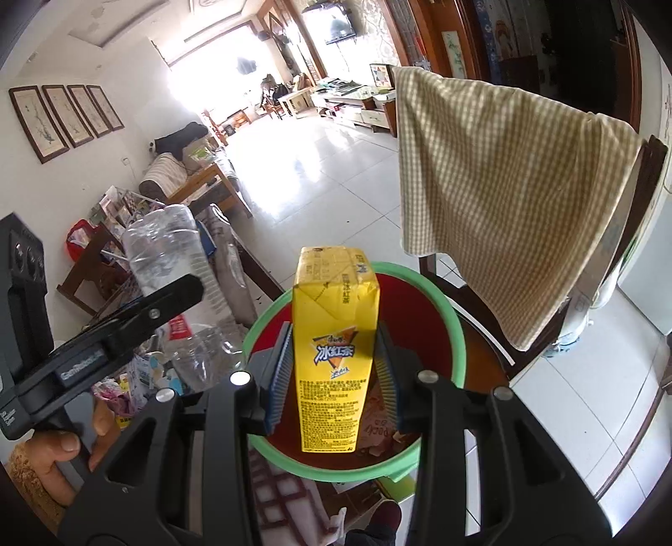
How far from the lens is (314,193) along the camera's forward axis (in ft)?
6.63

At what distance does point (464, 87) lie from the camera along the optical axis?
0.26 m

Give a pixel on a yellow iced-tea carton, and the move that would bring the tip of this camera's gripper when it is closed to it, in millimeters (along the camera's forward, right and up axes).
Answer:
(334, 345), offset (-19, -1, 1)

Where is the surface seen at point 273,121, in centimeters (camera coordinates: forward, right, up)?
(433.5, -116.0, 272.8)

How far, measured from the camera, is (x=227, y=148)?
421.9 cm

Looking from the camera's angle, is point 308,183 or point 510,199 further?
point 308,183

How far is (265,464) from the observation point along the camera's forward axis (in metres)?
0.23

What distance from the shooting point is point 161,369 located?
327mm

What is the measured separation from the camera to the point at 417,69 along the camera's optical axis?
305 mm

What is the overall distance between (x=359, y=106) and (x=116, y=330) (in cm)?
288.4

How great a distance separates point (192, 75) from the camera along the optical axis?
328.1cm

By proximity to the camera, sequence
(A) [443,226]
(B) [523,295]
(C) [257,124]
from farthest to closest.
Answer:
1. (C) [257,124]
2. (A) [443,226]
3. (B) [523,295]

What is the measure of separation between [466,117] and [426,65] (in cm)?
156.3

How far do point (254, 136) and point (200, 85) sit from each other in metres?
1.65

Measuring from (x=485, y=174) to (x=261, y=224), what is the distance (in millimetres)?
1894

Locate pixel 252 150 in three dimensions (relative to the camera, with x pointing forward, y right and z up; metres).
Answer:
(3.515, -1.232, 1.705)

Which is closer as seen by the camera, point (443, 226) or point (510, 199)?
point (510, 199)

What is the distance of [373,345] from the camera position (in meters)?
0.11
